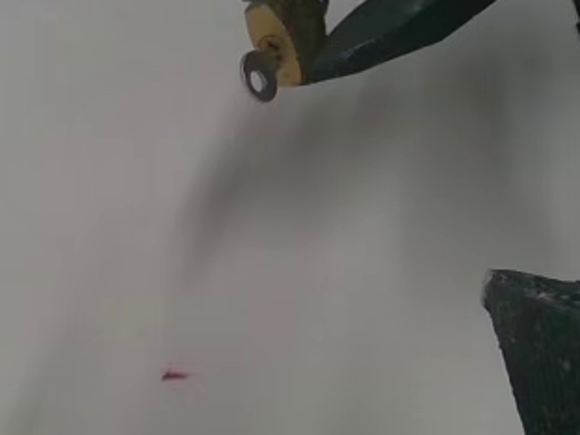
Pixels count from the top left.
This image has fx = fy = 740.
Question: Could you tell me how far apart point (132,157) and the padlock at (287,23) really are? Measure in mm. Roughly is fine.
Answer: 92 mm.

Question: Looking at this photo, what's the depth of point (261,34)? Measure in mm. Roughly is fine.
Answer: 189 mm.

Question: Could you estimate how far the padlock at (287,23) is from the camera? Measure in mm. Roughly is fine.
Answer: 184 mm.

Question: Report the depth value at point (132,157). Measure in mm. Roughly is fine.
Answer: 254 mm.

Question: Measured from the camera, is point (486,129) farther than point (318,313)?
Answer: Yes.

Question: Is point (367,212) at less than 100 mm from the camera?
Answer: No.

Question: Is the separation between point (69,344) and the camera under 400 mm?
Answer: Yes.

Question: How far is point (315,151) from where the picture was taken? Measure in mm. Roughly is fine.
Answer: 266 mm.

